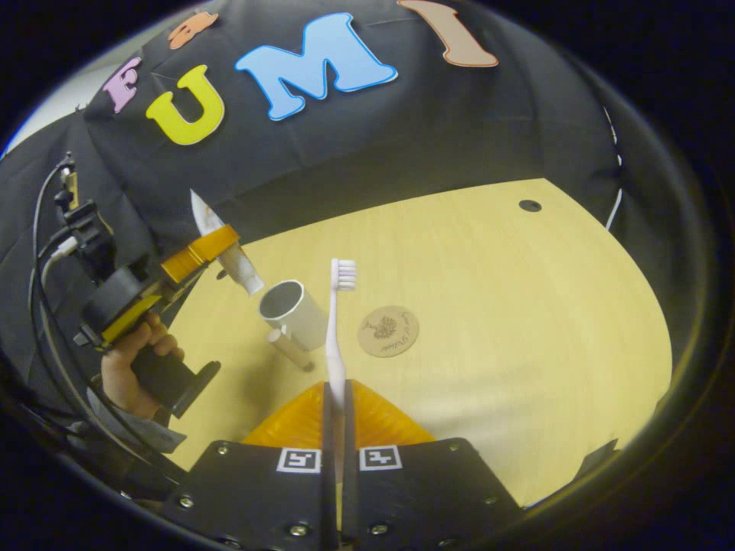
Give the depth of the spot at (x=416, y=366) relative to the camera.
29.1 cm

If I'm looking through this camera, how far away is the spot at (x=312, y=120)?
48.8 cm

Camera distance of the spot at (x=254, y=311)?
46.9 cm

